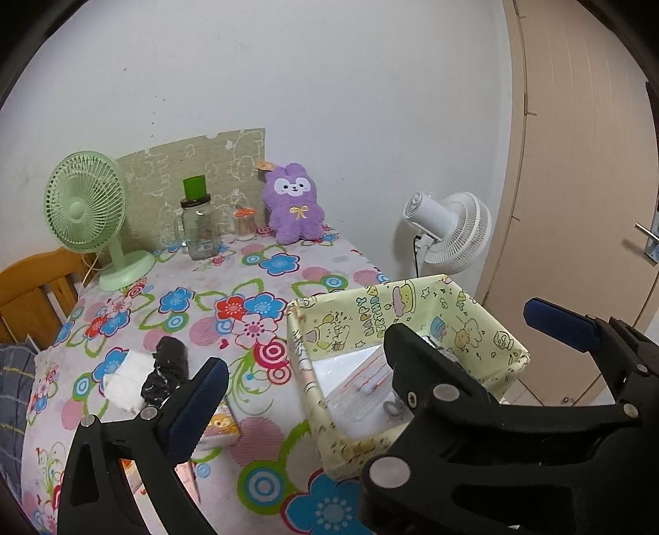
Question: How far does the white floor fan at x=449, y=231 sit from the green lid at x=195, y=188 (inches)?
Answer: Approx. 28 inches

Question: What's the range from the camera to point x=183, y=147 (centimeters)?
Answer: Approx. 49 centimeters

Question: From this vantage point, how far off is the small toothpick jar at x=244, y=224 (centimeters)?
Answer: Approx. 59 centimeters

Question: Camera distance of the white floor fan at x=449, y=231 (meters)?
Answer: Approx. 0.71 meters

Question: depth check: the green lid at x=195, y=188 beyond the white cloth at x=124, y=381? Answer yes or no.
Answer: Yes

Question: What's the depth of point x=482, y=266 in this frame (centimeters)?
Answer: Approx. 116 centimeters

